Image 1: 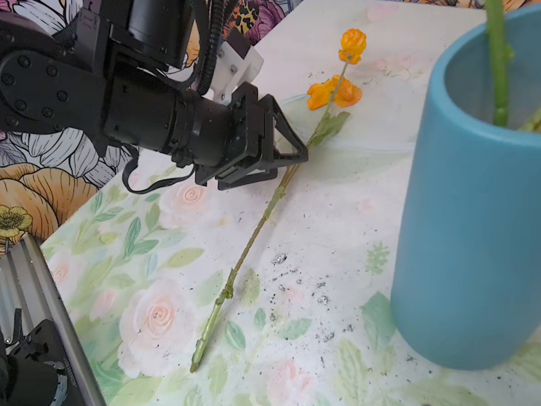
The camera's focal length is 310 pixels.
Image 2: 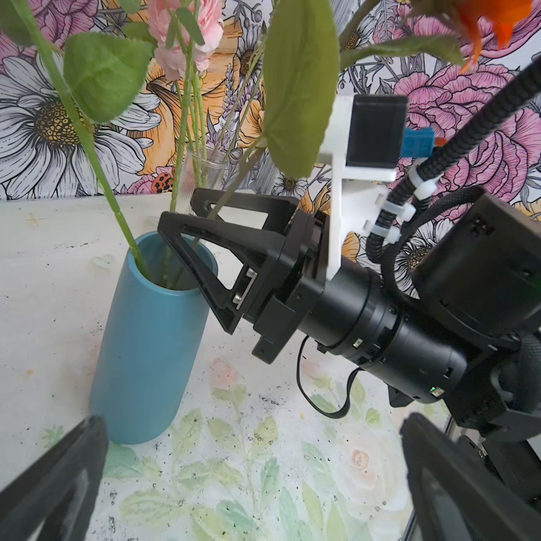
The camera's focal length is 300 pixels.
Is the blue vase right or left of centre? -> left
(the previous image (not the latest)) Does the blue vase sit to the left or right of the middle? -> right
